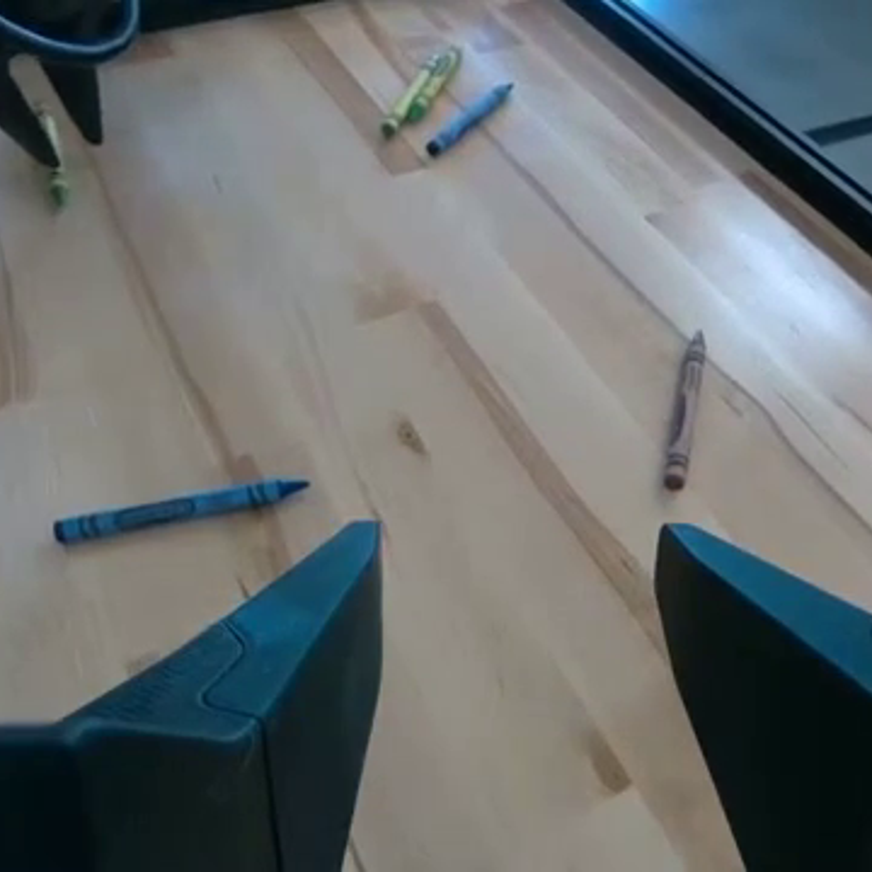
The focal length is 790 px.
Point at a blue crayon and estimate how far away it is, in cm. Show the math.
Pixel: (175, 512)
Edge pixels: (54, 534), (308, 484)
Apparent span = √((308 − 54)² + (534 − 484)²) = 259 px
True span ≈ 9.2 cm
Depth = focal length × true span / apparent span = 790 × 9.2 / 259 = 28.1 cm
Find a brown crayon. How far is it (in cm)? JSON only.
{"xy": [681, 415], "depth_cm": 34.3}
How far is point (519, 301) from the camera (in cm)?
38.0
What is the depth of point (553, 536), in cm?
30.4
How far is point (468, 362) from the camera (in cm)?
35.5
